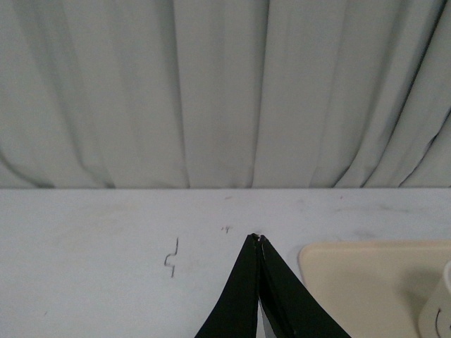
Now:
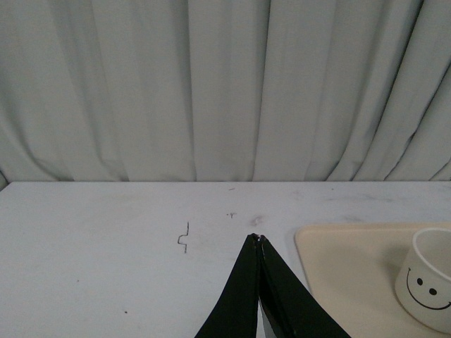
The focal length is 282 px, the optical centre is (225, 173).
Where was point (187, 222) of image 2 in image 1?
[177, 239]
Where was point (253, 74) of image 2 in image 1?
[251, 69]
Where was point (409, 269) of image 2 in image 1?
[439, 309]
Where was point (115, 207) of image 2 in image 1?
[97, 219]
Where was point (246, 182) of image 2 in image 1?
[245, 189]
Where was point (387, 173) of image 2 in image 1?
[403, 179]
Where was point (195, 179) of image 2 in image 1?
[188, 186]
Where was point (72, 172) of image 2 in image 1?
[51, 178]
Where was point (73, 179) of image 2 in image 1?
[54, 186]
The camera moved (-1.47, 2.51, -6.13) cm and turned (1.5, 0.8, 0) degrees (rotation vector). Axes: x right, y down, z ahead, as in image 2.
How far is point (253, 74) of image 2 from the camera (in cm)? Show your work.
Match in image 1: (251, 69)
Lens distortion: small
Without the rotation = (251, 69) rotated by (-1.5, -0.8, 0) degrees = (247, 77)
Disparity in x = 247 − 253 = -6 px, too small to triangulate
Estimated depth ≈ 44.8 cm
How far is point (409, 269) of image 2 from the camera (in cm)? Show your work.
Match in image 1: (439, 309)
Lens distortion: small
Without the rotation = (439, 309) rotated by (-1.5, -0.8, 0) degrees = (436, 317)
Disparity in y = 317 − 269 = 48 px
Pixels from centre = 317 − 173 = 144 px
Depth = (focal length × move down − pixels from centre × move ahead) ÷ disparity = (282 × 2.51 − 144 × (-6.13)) ÷ 48 = (707.82 − (-882.72)) ÷ 48 = 1590.54 ÷ 48 = 33.1 cm
